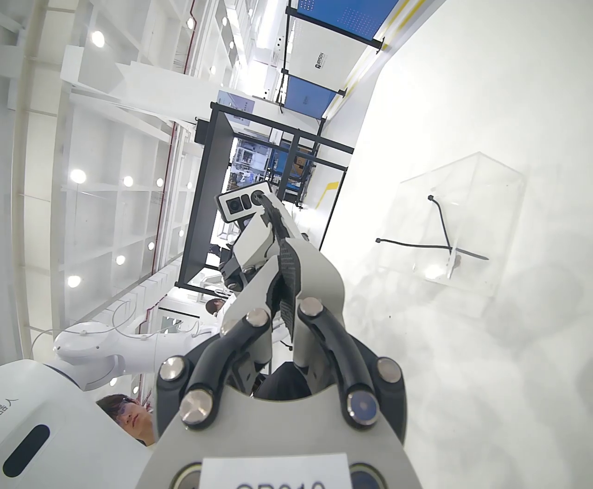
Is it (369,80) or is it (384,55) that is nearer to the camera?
(384,55)

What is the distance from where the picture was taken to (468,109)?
235 mm

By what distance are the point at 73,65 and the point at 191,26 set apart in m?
2.189

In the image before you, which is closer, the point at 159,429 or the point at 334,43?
the point at 159,429

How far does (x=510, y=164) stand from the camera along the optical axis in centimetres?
17.5

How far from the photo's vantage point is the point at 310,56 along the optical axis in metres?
2.194

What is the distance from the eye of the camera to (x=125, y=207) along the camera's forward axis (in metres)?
3.105

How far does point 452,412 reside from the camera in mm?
163

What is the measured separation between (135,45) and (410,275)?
3507 millimetres

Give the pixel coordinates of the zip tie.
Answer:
[273,219]

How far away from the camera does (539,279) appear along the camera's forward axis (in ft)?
0.442

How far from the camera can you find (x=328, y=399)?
0.060m

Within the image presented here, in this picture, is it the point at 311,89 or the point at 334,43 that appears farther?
the point at 311,89

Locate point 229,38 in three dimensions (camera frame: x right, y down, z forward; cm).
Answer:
(-108.9, -355.3, 388.4)

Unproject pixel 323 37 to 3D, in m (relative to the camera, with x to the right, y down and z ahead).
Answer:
(0.282, -1.738, 1.891)

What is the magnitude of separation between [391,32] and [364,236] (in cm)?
207.0

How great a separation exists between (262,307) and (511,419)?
0.564ft

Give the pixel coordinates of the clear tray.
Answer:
[491, 203]

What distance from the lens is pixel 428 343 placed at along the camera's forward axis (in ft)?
0.677
